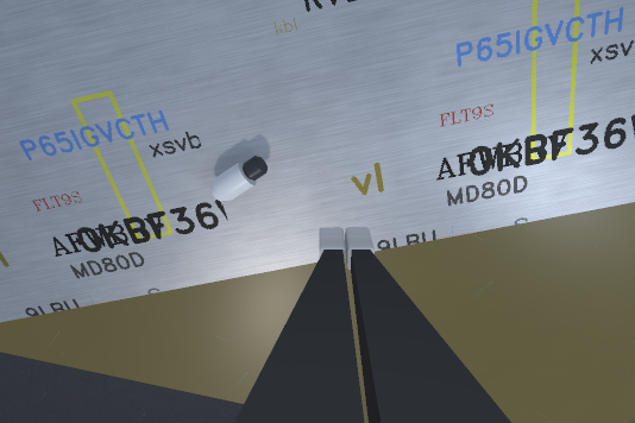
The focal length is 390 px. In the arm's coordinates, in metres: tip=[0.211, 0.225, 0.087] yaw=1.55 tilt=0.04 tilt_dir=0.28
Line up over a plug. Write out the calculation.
Plug: at (238, 178)
Spot straight below the gripper: (331, 140)
Error right in the image ≈ -0.065 m
Error up in the image ≈ -0.021 m
Image right, in the arm's axes = (cos(yaw), sin(yaw)) = (cos(1.55), sin(1.55)) = (0.021, 1.000)
Image up, in the arm's axes = (-sin(yaw), cos(yaw)) = (-1.000, 0.021)
Move = error right × image right + error up × image up = -0.065 × (0.021, 1.000) + (-0.021) × (-1.000, 0.021) = (0.020, -0.065) m
Goal = tip + move = (0.211, 0.225) + (0.020, -0.065) = (0.231, 0.160) m
Distance to move = √(0.020² + (-0.065)²) = 0.068 m
Lined up to begin with (within 0.02 m)? 0.068 ≥ 0.02, so no
